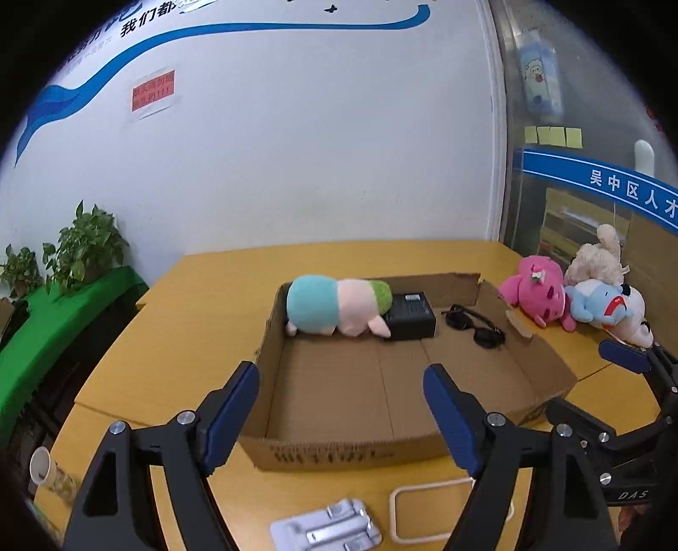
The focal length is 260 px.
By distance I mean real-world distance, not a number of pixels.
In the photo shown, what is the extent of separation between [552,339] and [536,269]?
162 millimetres

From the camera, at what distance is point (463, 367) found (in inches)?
15.41

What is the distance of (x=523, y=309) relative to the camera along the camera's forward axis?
532 millimetres

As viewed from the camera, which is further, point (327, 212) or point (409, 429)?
point (327, 212)

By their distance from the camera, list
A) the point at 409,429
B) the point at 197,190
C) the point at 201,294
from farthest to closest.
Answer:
the point at 197,190 → the point at 201,294 → the point at 409,429

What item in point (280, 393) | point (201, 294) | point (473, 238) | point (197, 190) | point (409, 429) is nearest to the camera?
point (409, 429)

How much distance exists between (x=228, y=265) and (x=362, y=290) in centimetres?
57.7

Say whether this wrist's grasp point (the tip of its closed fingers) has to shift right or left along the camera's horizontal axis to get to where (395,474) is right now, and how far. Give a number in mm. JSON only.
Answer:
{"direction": "right", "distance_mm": 67}

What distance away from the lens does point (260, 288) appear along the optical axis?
2.189 ft

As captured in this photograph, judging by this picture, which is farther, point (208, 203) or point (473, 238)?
point (473, 238)

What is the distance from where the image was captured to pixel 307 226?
3.087 feet

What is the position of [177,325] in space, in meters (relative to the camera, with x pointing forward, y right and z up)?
(0.524, -0.382, -0.078)

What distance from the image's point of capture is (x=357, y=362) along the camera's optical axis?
0.420 metres

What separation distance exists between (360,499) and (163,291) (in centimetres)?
76.3

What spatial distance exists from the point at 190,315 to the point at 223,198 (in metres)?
0.510

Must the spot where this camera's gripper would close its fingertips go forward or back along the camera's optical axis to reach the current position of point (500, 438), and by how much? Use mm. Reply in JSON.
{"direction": "back", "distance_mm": 67}

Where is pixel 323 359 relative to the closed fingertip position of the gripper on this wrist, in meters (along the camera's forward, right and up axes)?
(0.297, -0.028, -0.078)

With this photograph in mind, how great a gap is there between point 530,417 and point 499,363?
154mm

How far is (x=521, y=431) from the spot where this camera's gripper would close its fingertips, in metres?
0.092

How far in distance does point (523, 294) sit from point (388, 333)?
35.3 cm

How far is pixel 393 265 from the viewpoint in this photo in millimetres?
767

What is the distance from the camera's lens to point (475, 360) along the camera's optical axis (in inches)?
15.82

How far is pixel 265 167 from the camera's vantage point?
32.32 inches

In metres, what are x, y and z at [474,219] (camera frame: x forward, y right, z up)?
(0.957, 0.563, 0.306)

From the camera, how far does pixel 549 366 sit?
0.297 metres

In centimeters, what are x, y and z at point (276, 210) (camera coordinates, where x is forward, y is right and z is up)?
(90.2, -23.5, 30.2)

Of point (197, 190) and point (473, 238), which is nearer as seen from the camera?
point (197, 190)
